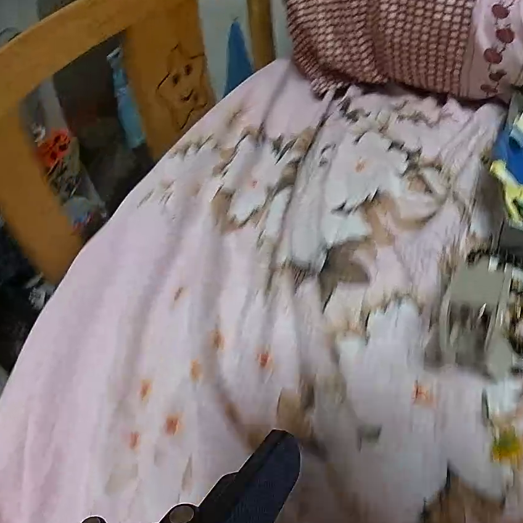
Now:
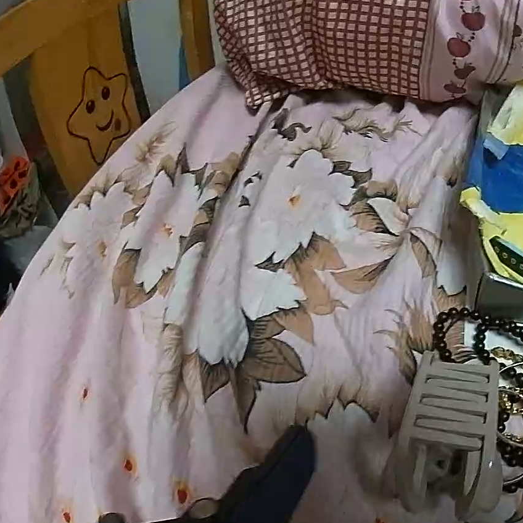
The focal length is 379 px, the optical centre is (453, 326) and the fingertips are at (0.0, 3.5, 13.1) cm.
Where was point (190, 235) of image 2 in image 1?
[278, 184]
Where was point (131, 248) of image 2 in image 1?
[226, 190]
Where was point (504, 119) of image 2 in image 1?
out of view
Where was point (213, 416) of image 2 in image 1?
[298, 305]
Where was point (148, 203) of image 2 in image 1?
[237, 159]
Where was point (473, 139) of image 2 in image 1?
[502, 129]
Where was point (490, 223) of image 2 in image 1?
[512, 187]
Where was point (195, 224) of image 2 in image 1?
[282, 176]
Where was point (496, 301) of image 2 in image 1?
[513, 243]
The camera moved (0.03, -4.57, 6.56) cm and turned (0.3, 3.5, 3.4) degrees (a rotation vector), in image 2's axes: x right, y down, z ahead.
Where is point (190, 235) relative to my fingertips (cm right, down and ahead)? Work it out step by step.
In image 1: (278, 184)
Lens distortion: too large to triangulate
Depth by eye ≈ 17.9 cm
Right of the camera ≈ -15.5 cm
Down from the camera ≈ -5.3 cm
Offset = (right, down, depth) − fingertips = (-15.5, -5.3, 17.9) − (0.0, 3.5, 13.1) = (-15.5, -8.8, 4.8) cm
Between the fingers? no
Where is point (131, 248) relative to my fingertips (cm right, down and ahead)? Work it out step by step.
In image 1: (226, 190)
Lens distortion: too large to triangulate
Depth by eye ≈ 16.9 cm
Right of the camera ≈ -20.1 cm
Down from the camera ≈ -4.8 cm
Offset = (right, down, depth) − fingertips = (-20.1, -4.8, 16.9) − (0.0, 3.5, 13.1) = (-20.1, -8.3, 3.8) cm
Between the fingers? no
